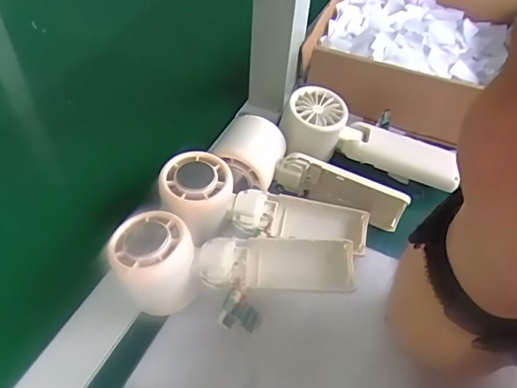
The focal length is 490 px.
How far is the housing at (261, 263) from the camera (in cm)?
34.5
